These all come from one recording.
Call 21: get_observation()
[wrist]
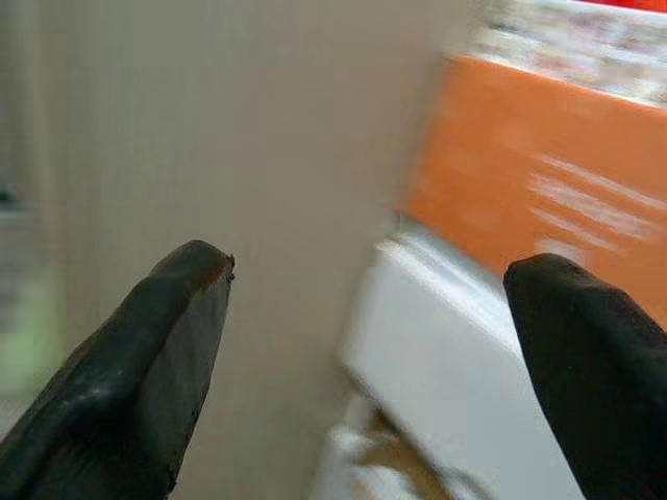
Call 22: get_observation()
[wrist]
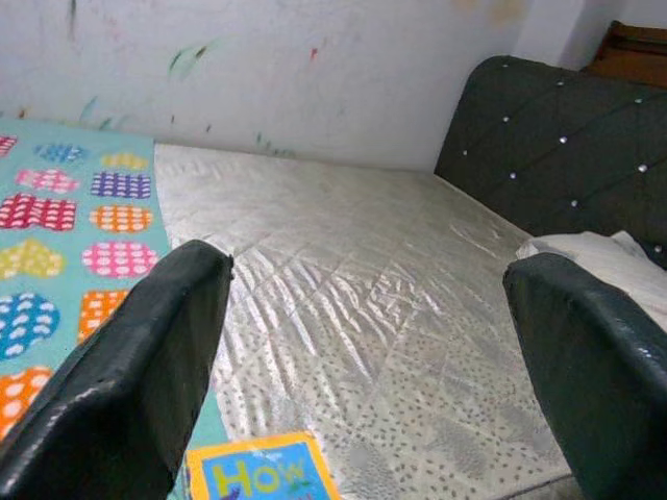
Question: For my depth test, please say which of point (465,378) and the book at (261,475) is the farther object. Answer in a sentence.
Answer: That would be point (465,378).

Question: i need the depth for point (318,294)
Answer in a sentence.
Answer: It's about 82.7 centimeters away.

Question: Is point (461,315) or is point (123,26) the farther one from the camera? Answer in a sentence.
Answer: That would be point (123,26).

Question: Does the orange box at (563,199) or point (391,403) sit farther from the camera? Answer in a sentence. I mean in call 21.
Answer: Point (391,403) is further.

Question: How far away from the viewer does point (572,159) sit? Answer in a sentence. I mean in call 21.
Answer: It's about 26.2 centimeters away.

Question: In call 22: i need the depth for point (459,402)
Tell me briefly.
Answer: 67.0 centimeters from the camera.

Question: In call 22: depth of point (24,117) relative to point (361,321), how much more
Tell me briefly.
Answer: Roughly 39.2 centimeters.

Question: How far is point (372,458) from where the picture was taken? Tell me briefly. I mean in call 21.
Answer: 46.1 centimeters from the camera.

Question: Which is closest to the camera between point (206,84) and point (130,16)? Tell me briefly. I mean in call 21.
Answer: Point (130,16), by the look of it.

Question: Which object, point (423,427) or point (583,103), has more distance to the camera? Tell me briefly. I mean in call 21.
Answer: Probably point (423,427).

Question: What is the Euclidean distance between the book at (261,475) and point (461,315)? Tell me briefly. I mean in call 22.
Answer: Just about 56.2 centimeters.

